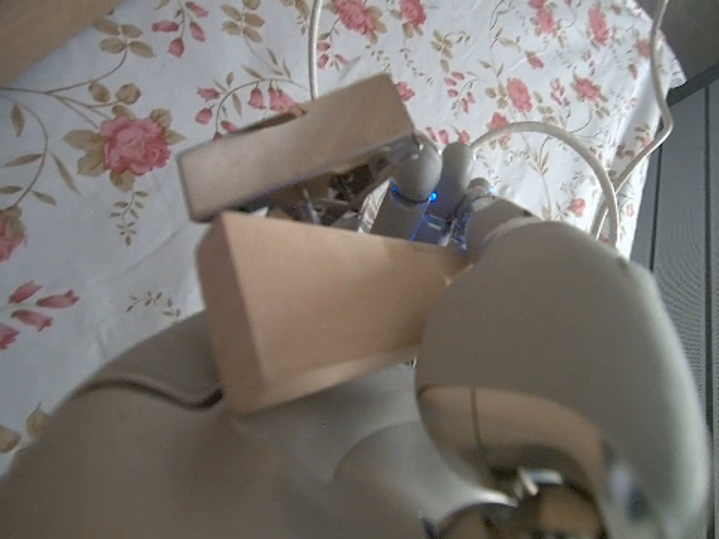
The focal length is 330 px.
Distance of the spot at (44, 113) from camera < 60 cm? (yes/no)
yes
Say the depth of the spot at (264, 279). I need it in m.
~0.064 m
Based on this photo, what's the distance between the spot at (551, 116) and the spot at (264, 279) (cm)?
~72.4 cm
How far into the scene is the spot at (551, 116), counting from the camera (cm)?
~60.7 cm
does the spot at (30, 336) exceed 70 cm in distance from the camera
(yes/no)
no
